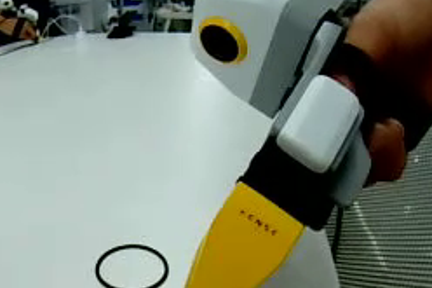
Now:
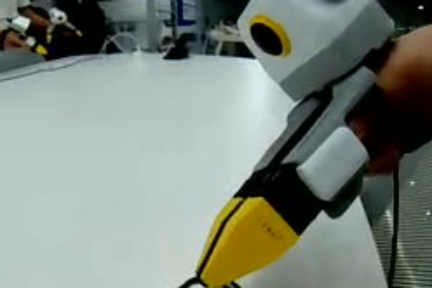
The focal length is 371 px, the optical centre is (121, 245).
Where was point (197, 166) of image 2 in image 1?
[144, 142]
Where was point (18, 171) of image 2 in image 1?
out of view
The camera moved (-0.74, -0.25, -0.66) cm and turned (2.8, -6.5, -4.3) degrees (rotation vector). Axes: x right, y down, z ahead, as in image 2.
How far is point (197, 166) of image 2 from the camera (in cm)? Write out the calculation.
Match in image 1: (144, 142)
Lens distortion: small
Corrected for the turn = (144, 142) rotated by (-2.8, 6.5, 4.3) degrees = (193, 164)
Disparity in x = 193 - 197 = -4 px, too small to triangulate
Estimated depth ≈ 39.8 cm
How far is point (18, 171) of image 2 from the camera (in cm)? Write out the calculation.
Match in image 1: out of view, so can't triangulate
Estimated depth ≈ 41.5 cm
